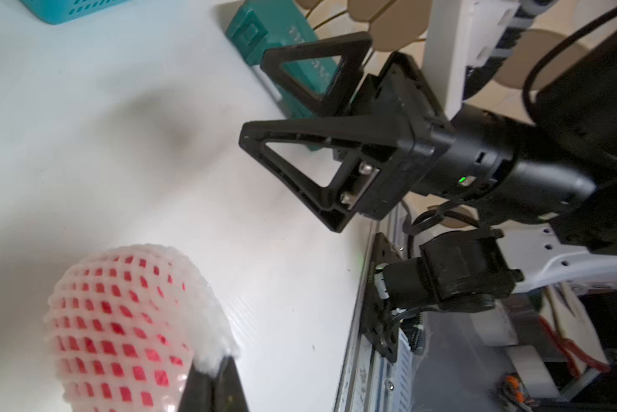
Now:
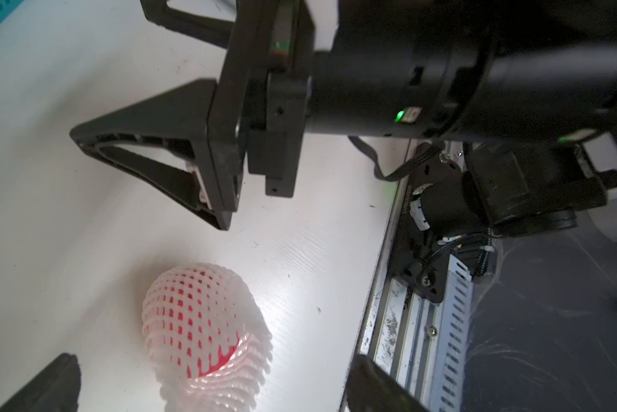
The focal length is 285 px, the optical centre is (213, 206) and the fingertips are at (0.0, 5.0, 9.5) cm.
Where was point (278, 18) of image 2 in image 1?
[422, 98]
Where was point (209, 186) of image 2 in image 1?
[371, 187]
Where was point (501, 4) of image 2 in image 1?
[522, 133]
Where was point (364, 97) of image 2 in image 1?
[447, 162]
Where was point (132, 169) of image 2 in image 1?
[278, 166]
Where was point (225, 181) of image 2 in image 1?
[392, 184]
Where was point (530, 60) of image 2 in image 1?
[536, 165]
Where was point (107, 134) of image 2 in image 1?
[286, 133]
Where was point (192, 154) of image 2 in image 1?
[384, 159]
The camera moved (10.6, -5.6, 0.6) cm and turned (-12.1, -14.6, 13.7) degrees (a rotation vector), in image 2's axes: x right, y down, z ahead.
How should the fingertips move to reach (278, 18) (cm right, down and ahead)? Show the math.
In image 1: (422, 98)
Lens distortion: small
Without the rotation = (422, 98) rotated by (12.1, 14.6, -13.7) degrees = (554, -107)
Disparity in x = 554 − 278 = 276 px
Pixels from centre = 554 − 213 = 341 px
Depth = (focal length × move right − pixels from centre × move ahead) ÷ disparity = (285 × 10.6 − 341 × 0.6) ÷ 276 = (3021 − 204.6) ÷ 276 = 2816.4 ÷ 276 = 10.2 cm
Right of the camera ≈ 2.3 cm
Down from the camera ≈ -6.3 cm
Offset = (right, down, depth) − fingertips = (2.3, -6.3, 10.2) − (0.0, 5.0, 9.5) = (2.3, -11.3, 0.7) cm
Between the fingers? no
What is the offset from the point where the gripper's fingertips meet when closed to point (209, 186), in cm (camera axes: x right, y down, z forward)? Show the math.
In image 1: (371, 187)
Lens distortion: small
Without the rotation = (371, 187) rotated by (12.1, 14.6, -13.7) degrees = (477, 56)
Disparity in x = 477 − 209 = 268 px
Pixels from centre = 477 − 213 = 264 px
Depth = (focal length × move right − pixels from centre × move ahead) ÷ disparity = (285 × 10.6 − 264 × 0.6) ÷ 268 = (3021 − 158.4) ÷ 268 = 2862.6 ÷ 268 = 10.7 cm
Right of the camera = (x − centre x) × depth ÷ focal length = (209 − 213) × 10.7 ÷ 285 = -0.2 cm
Down from the camera = (y − centre y) × depth ÷ focal length = (186 − 206) × 10.7 ÷ 285 = -0.8 cm
Offset = (right, down, depth) − fingertips = (-0.2, -0.8, 10.7) − (0.0, 5.0, 9.5) = (-0.2, -5.8, 1.2) cm
Between the fingers? no
